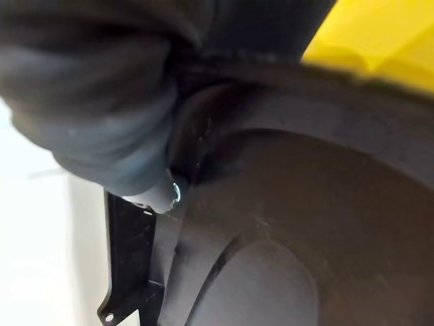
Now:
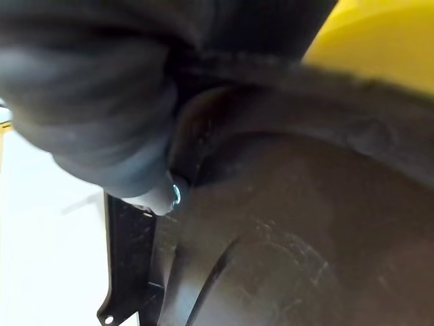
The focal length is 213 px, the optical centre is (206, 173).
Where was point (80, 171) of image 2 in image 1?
on the gripper
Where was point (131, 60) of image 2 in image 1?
on the gripper
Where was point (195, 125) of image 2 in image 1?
on the gripper
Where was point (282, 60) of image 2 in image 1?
on the gripper
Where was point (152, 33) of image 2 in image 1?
on the gripper
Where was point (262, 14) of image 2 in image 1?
on the gripper
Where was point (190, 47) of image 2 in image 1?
on the gripper
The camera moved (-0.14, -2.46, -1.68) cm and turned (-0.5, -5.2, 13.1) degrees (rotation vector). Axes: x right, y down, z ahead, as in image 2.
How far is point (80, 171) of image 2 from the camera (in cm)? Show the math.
In image 1: it moves with the camera, so can't triangulate
Depth ≈ 7.0 cm
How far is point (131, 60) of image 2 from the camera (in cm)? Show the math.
In image 1: it moves with the camera, so can't triangulate
Depth ≈ 5.0 cm
